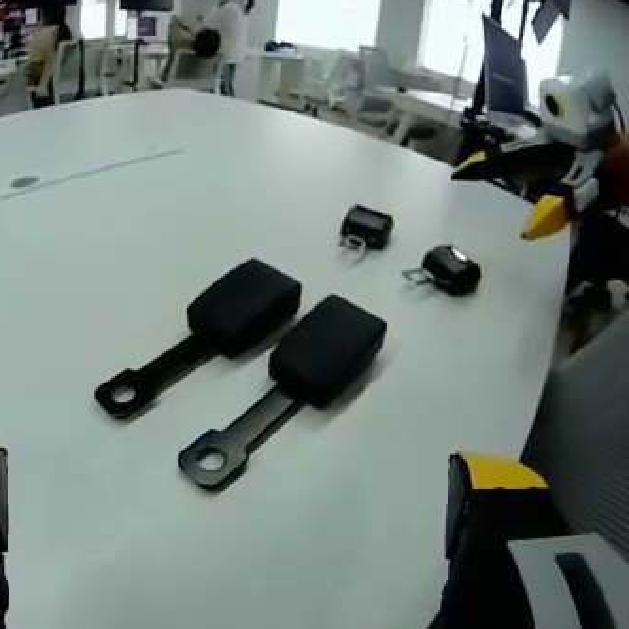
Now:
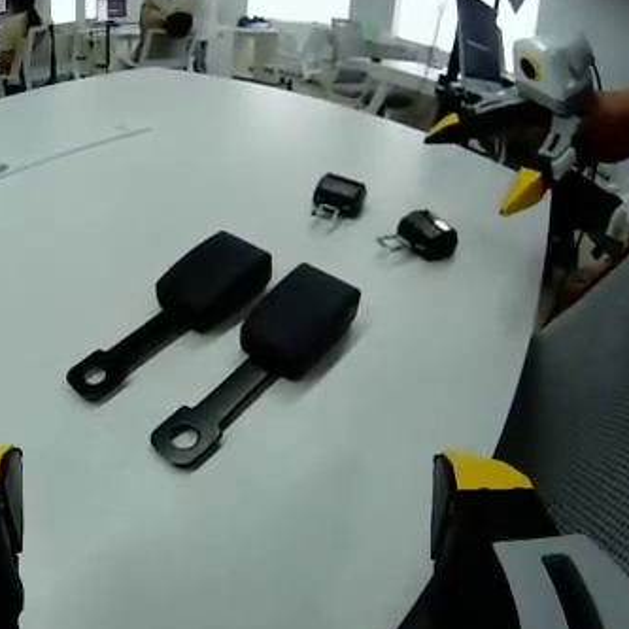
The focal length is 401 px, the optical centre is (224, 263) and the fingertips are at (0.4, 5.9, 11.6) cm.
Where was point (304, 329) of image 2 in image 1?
[331, 359]
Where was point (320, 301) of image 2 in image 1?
[347, 332]
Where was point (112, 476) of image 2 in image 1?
[136, 493]
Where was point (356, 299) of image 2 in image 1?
[382, 331]
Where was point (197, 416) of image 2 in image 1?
[224, 439]
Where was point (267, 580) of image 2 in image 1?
[285, 601]
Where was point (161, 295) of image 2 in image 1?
[192, 319]
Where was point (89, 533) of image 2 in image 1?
[110, 547]
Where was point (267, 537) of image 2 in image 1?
[287, 559]
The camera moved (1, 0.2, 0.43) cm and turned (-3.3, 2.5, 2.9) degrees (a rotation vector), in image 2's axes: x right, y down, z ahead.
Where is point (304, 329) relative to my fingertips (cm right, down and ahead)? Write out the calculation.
Match in image 1: (331, 359)
Lens distortion: too large to triangulate
Depth: about 22.8 cm
Right of the camera: about 4.7 cm
Down from the camera: about 3.9 cm
Offset = (right, down, depth) - fingertips = (4.7, 3.9, 22.8) - (0.4, 5.9, 11.6) = (4.3, -2.0, 11.2) cm
Between the fingers? no
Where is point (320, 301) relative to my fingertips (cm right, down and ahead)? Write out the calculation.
Match in image 1: (347, 332)
Lens distortion: too large to triangulate
Depth: about 24.3 cm
Right of the camera = (x - centre x) * depth / focal length = (320 - 224) * 24.3 / 401 = 5.8 cm
Down from the camera = (y - centre y) * depth / focal length = (301 - 263) * 24.3 / 401 = 2.3 cm
Offset = (right, down, depth) - fingertips = (5.8, 2.3, 24.3) - (0.4, 5.9, 11.6) = (5.4, -3.6, 12.7) cm
Between the fingers? no
